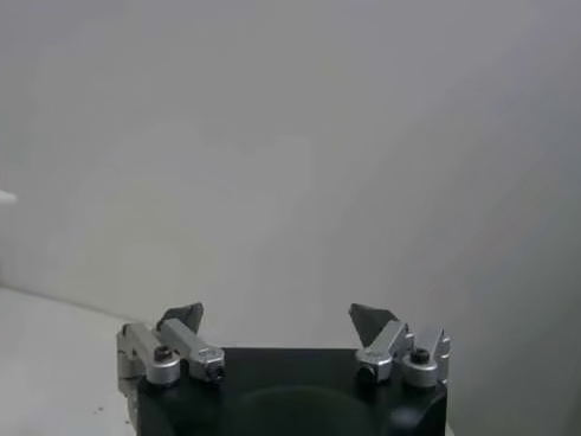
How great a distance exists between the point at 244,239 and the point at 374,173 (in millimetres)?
190

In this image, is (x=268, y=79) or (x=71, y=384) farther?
(x=268, y=79)

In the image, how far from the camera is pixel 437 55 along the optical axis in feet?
1.592

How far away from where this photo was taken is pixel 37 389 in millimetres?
358

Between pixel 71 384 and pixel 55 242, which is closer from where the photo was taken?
pixel 71 384

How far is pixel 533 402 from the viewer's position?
1.686ft

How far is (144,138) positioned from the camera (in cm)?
52.1

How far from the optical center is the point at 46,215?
1.742 ft

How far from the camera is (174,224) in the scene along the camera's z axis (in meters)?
0.526

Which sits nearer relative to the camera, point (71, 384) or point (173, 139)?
point (71, 384)

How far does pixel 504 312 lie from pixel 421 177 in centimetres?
20.0

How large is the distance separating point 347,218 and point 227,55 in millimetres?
265

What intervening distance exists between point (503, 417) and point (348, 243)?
0.302 metres

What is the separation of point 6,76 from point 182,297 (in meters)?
0.404

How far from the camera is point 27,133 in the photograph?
1.720 feet

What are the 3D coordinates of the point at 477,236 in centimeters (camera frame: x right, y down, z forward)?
(23.2, 2.3, 50.1)

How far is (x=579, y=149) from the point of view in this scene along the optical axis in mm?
482

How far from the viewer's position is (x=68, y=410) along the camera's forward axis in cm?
34.4

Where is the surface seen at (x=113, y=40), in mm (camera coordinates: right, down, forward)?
(-245, -244, 514)

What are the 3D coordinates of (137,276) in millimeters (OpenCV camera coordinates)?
(-217, 83, 534)

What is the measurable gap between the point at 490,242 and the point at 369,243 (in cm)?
14.6
